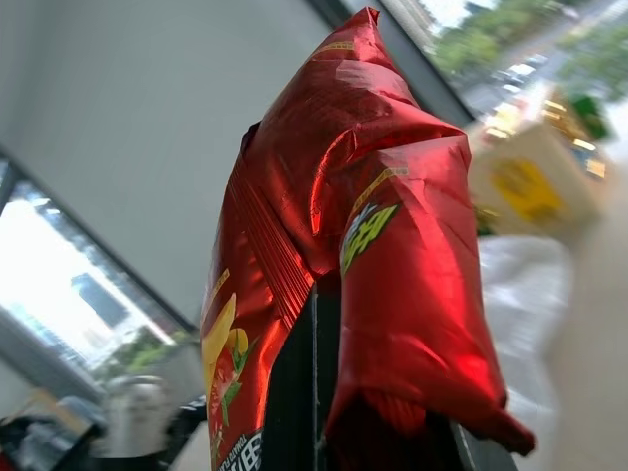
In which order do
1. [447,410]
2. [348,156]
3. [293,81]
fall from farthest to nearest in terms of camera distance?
[293,81] → [348,156] → [447,410]

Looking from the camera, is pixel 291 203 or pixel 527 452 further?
pixel 291 203

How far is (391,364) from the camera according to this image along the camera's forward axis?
61 mm

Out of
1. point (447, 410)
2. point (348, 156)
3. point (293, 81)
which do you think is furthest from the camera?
point (293, 81)

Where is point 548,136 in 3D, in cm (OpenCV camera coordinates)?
(24.6, -10.4, 41.3)

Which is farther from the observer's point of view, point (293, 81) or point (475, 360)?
point (293, 81)

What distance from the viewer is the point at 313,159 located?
0.355ft

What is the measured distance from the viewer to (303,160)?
112 millimetres

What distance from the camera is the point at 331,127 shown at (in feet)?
0.354

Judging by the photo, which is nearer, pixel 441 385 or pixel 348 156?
pixel 441 385

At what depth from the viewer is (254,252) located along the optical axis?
0.384 ft

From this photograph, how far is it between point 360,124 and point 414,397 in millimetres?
66

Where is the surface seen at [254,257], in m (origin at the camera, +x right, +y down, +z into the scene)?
(-0.018, 0.007, 0.116)

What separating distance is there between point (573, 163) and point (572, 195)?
0.113ft

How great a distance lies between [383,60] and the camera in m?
0.132

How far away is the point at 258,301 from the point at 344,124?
2.10 inches

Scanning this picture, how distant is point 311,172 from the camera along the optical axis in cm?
10.7

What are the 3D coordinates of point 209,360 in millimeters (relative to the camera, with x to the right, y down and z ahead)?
(-32, 38, 120)

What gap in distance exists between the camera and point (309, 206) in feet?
0.343

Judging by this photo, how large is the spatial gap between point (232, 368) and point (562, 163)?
0.438 metres

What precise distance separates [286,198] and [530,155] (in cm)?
39.7

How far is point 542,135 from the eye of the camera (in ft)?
1.351

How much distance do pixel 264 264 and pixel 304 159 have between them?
3.2 cm
